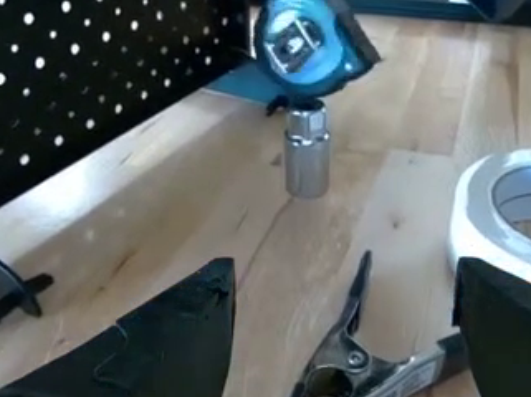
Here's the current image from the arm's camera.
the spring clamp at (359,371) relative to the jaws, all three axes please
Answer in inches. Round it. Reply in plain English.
Estimate: 0 in right, 3 in down and 3 in forward.
